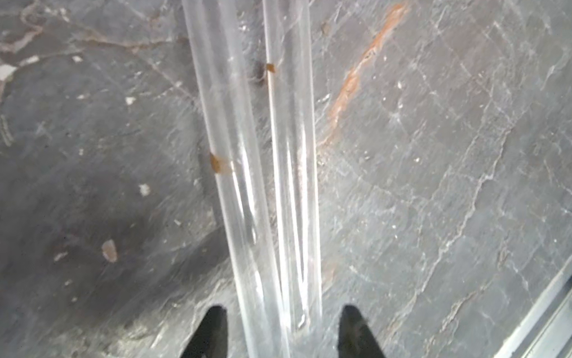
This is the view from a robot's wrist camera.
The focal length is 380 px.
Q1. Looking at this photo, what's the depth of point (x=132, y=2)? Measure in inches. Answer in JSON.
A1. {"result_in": 4.0}

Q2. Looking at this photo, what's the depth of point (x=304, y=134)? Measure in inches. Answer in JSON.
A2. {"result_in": 5.3}

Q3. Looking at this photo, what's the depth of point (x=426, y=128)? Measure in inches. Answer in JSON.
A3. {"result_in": 6.2}

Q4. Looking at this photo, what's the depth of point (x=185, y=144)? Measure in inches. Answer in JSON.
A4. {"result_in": 4.6}

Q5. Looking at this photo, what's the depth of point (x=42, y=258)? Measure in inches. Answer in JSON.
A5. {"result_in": 4.2}

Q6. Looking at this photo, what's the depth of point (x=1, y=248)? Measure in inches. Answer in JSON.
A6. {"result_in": 4.1}

